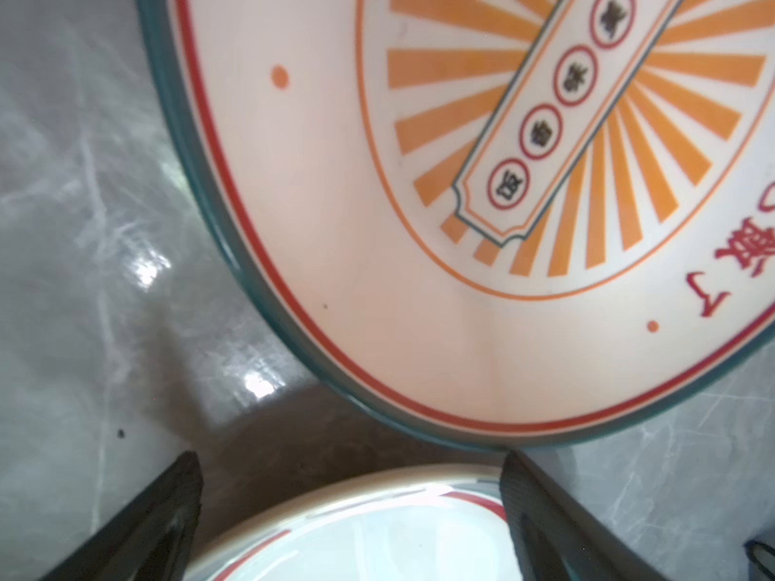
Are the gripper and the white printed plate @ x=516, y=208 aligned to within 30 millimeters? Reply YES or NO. NO
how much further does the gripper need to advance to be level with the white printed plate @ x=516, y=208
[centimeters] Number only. 2.7
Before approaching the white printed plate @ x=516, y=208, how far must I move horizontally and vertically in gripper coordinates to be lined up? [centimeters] right: 4.4, up: 6.5
